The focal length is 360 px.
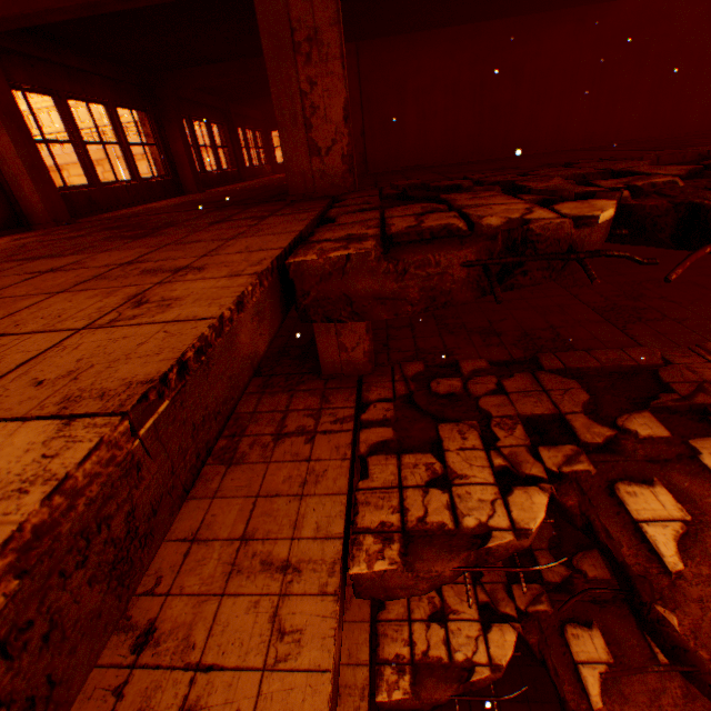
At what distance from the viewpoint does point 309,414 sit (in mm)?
5609

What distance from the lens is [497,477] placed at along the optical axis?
170 inches

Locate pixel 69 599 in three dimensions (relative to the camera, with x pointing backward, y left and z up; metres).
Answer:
(-0.66, 0.53, -0.45)

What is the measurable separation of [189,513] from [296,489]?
127 cm

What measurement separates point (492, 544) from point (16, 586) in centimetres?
379

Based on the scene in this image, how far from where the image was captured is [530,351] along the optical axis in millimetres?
6531

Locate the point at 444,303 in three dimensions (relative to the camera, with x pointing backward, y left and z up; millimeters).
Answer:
(-2115, -532, 307)

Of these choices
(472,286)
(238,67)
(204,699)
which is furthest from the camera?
(238,67)

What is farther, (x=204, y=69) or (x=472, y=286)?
(x=204, y=69)

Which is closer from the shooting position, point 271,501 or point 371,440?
point 271,501

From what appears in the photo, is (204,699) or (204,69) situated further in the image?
(204,69)

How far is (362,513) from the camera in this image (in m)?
3.96

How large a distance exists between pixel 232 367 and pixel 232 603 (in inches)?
119

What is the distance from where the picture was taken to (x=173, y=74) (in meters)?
8.48

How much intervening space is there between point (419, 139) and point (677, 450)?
27.2 ft

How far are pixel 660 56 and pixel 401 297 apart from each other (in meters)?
10.7

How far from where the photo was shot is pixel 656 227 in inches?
93.6

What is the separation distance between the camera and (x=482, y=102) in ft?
27.6

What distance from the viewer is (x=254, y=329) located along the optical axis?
5.44 ft

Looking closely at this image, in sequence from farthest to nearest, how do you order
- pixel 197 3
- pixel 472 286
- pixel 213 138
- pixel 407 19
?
pixel 213 138 → pixel 407 19 → pixel 197 3 → pixel 472 286

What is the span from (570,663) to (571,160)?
25.3 feet

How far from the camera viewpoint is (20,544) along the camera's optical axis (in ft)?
1.93

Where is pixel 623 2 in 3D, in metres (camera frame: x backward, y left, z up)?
(-7.46, -5.63, 7.40)
